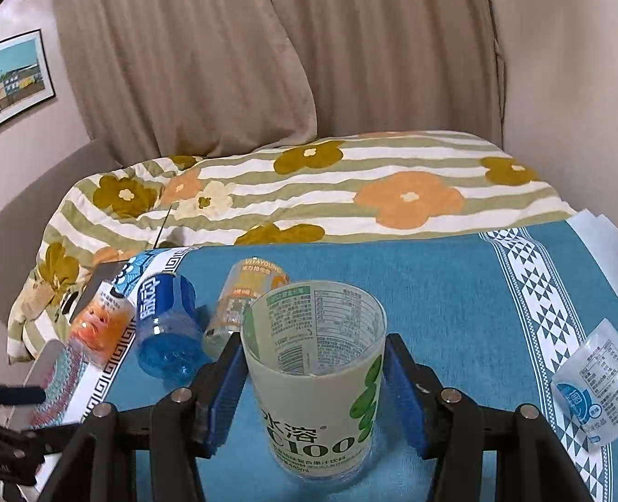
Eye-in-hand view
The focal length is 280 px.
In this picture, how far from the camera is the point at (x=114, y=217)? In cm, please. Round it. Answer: roughly 95 cm
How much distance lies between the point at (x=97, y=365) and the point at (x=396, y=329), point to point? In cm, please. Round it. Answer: roughly 33 cm
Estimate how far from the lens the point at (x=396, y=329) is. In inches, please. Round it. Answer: roughly 9 in
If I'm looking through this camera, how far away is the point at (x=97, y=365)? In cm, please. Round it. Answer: roughly 24 cm
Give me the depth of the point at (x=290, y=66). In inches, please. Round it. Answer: roughly 39 in
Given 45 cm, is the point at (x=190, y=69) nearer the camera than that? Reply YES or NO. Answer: NO
